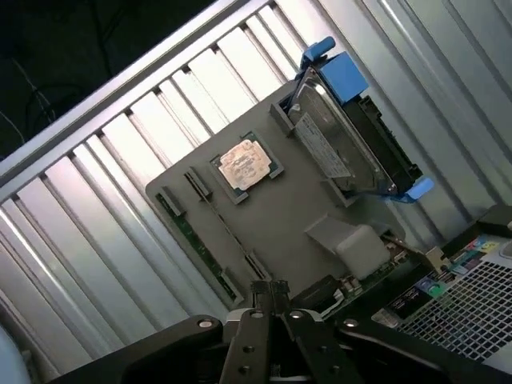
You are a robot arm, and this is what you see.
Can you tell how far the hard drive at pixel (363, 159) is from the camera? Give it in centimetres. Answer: Approximately 20.5 centimetres.
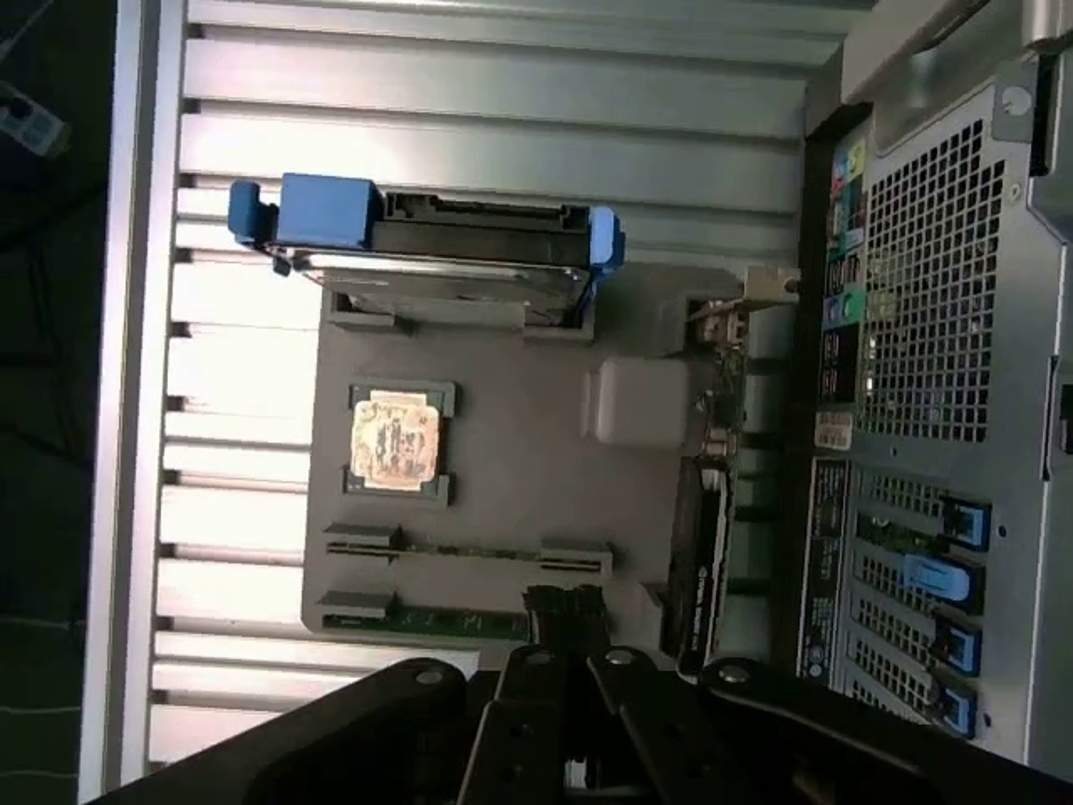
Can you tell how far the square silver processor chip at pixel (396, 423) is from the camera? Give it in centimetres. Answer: Approximately 33.2 centimetres.
